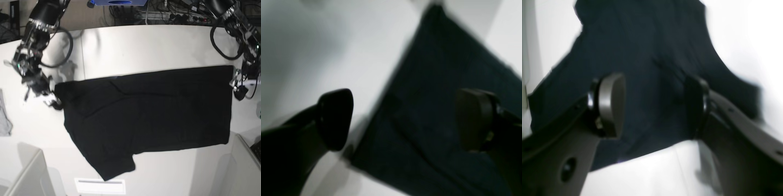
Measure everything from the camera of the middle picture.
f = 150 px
Could you check if the shirt at (435, 89) is closer to the camera than 17cm? Return a boolean.
Answer: False
How far into the scene is the spot at (290, 60), counting from the camera in centimetres?
Answer: Approx. 20cm.
What depth would a depth sensor at the camera report for the spot at (357, 56) in centimetres?
Answer: Approx. 23cm.
is the spot at (367, 150) nearer to camera compared to the spot at (451, 92)
Return a boolean.
Answer: True
Say the depth of the spot at (489, 15). In centimetres, please.
Answer: Approx. 34cm.
Which is the more faraway one, the spot at (418, 116) or the spot at (323, 175)?
Answer: The spot at (418, 116).
What distance separates the spot at (323, 175) from the shirt at (435, 89) in centimetres?
Answer: Approx. 20cm.
What's the spatial distance between the spot at (451, 92) and the spot at (418, 116) in centimetres?
Answer: Approx. 8cm.
